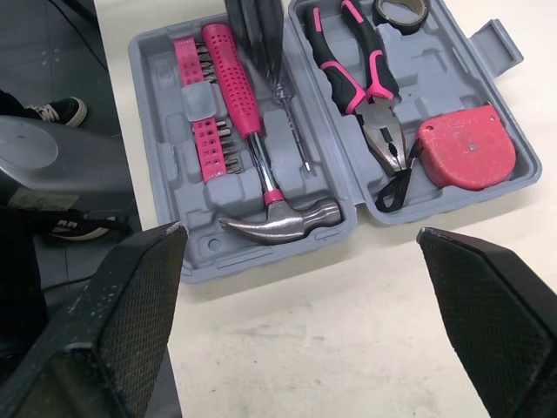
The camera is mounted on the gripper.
breadth of the pink tape measure at pixel <465, 148>:
60 mm
Euclidean distance the pink-handled pliers at pixel <354, 77> to the pink tape measure at pixel <465, 148>:
94 mm
depth to the pink bit holder at pixel <209, 150>:
230 mm
d(the pink bit holder at pixel <209, 150>, the hammer at pixel <260, 165>):
37 mm
